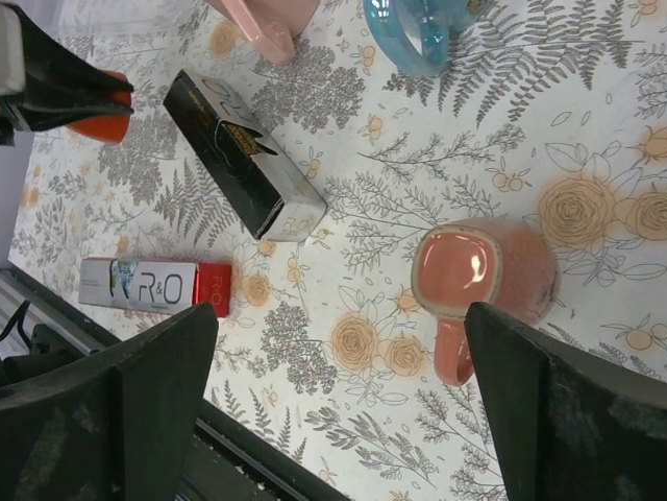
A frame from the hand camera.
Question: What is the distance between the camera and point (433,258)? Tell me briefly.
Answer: Looks like 213 mm.

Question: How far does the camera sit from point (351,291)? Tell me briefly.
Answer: It's roughly 340 mm from the lens.

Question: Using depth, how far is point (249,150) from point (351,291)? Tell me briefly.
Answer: Estimated: 134 mm.

